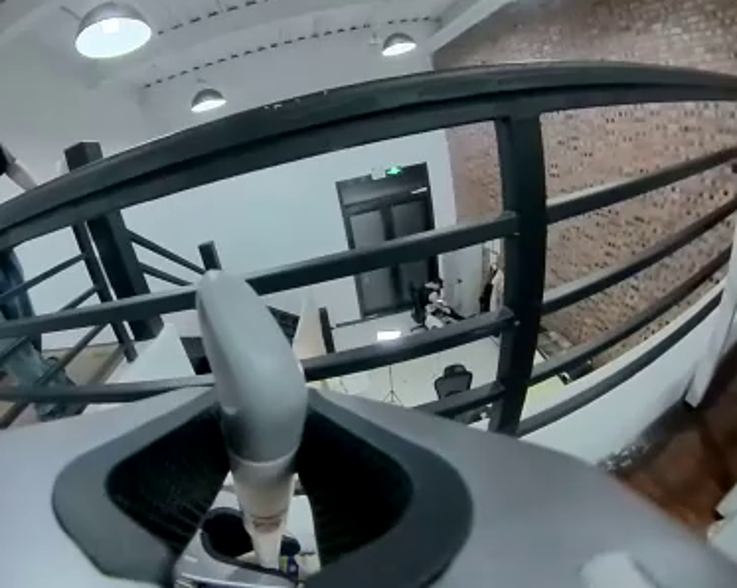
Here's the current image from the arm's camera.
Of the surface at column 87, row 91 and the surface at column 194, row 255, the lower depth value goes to the surface at column 87, row 91.
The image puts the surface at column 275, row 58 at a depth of 13.4 ft.
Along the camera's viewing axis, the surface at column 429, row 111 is 1.2 ft out.
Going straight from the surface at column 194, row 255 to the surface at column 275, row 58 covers 13.4 ft.
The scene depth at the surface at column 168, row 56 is 8.2 ft.
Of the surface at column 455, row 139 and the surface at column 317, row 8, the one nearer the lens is the surface at column 317, row 8.
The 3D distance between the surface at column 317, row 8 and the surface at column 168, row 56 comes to 6.8 ft.
